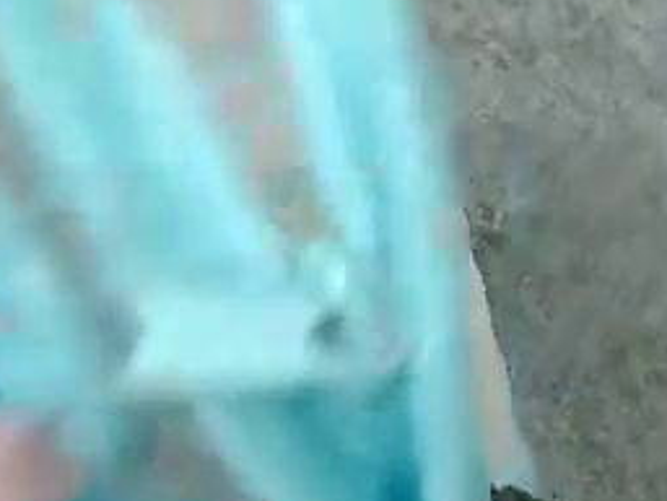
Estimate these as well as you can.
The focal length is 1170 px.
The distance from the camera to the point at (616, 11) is 34.9 centimeters.
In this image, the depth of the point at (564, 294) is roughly 31.2 centimeters.
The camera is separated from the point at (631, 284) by 31.7 centimeters.
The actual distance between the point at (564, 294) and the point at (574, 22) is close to 8.6 centimeters.
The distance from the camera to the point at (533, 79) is 33.6 centimeters.
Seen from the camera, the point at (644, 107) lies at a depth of 33.8 centimeters.
